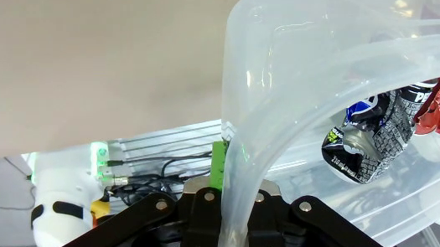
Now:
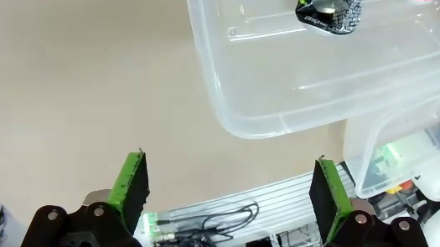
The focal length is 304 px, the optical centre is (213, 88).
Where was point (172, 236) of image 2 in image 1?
[125, 181]
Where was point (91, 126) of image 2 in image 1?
[19, 6]
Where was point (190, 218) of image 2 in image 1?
[148, 159]
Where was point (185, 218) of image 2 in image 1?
[142, 159]
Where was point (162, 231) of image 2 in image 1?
[114, 174]
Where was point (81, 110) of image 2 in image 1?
out of view
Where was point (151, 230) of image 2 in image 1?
[100, 172]
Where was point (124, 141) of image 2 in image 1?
[60, 28]
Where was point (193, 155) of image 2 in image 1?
[150, 57]
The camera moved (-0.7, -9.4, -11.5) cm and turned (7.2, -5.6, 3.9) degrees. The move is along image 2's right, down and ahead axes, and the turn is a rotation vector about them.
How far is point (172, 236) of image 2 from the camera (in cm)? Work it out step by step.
Match in image 1: (125, 181)
Lens distortion: too large to triangulate
Depth by eye ≈ 72.9 cm
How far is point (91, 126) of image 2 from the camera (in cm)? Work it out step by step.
Match in image 1: (19, 6)
Lens distortion: too large to triangulate
Depth by eye ≈ 41.3 cm
